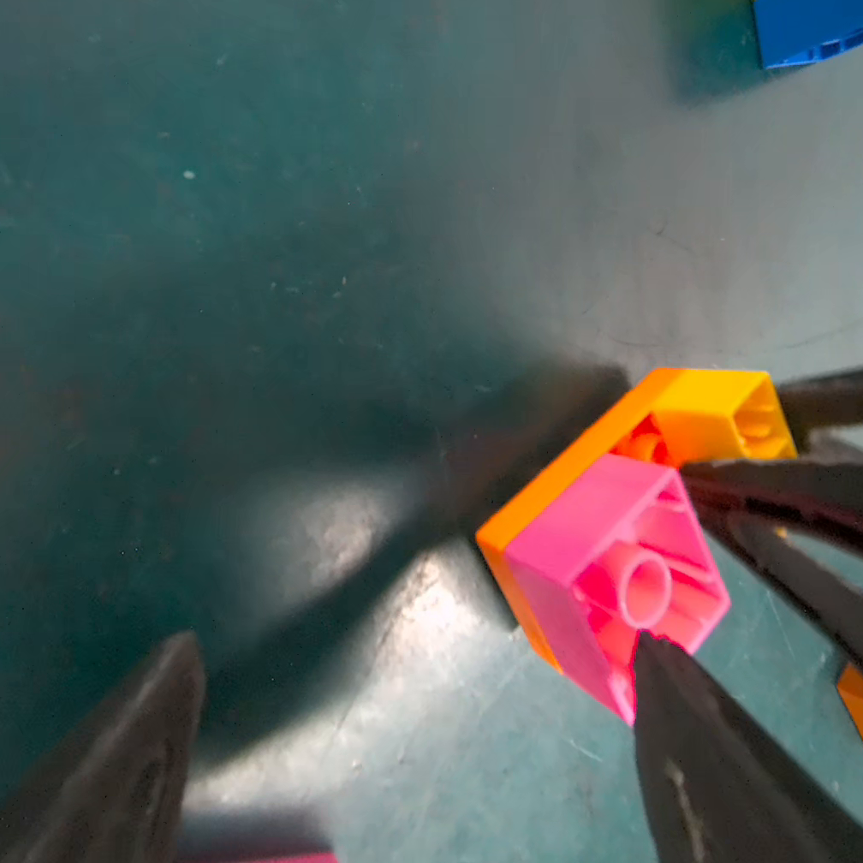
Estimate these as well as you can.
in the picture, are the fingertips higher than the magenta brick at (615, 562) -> no
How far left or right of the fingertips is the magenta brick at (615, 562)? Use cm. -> 3.5 cm right
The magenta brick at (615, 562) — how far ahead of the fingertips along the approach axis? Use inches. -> ~0.6 in
